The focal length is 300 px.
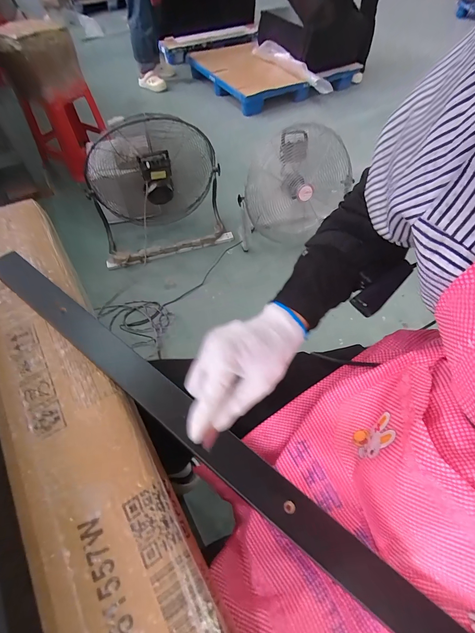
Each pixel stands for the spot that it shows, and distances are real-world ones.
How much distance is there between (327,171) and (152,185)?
0.808m

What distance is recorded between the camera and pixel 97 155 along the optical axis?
1.173 m

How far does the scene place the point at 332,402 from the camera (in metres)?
0.346

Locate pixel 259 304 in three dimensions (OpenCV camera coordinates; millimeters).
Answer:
(116, -64, 1546)

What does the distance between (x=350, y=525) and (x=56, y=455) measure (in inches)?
11.98

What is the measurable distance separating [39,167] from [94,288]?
2.285 ft

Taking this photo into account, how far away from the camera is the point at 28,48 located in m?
1.220

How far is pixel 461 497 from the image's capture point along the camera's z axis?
0.751 feet

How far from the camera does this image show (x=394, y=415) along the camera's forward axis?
0.992ft

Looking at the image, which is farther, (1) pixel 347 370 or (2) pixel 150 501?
(1) pixel 347 370

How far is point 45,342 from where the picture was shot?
33.7 centimetres

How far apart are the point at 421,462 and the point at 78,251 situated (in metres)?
2.025

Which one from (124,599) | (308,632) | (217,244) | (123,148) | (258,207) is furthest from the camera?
(217,244)

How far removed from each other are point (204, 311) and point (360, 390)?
1.116m

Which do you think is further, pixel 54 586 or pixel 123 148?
pixel 123 148

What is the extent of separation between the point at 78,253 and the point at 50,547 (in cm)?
189.5

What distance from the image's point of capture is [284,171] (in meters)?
1.319

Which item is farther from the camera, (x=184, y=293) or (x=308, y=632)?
(x=184, y=293)

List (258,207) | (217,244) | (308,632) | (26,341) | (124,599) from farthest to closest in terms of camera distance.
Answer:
(217,244) → (258,207) → (26,341) → (308,632) → (124,599)

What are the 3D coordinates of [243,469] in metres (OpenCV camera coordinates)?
(0.006, 0.143, 0.276)

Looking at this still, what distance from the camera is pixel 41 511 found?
254mm

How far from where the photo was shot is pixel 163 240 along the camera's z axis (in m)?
1.627

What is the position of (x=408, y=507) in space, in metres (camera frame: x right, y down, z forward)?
(0.148, 0.165, 0.256)
